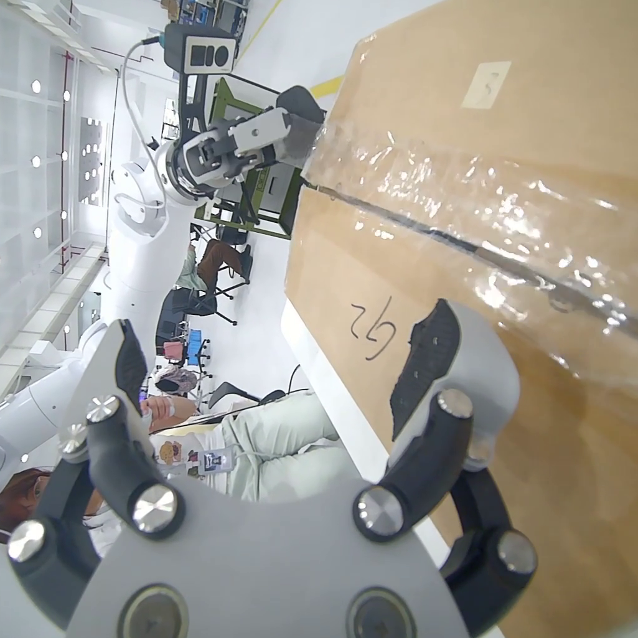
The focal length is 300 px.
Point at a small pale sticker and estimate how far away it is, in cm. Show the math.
Position in the image: (485, 84)
Edges: (475, 108), (496, 61)
Size in the image = √((496 - 475)² + (108 - 61)²) = 51 px
Real size ≈ 2.2 cm
Distance from the camera = focal length · real size / size in the image = 300 · 2.2 / 51 = 12.9 cm
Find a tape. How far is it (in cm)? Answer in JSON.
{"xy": [482, 193], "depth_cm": 12.2}
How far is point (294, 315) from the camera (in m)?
0.683
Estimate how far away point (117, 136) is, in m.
5.705
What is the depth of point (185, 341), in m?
4.020
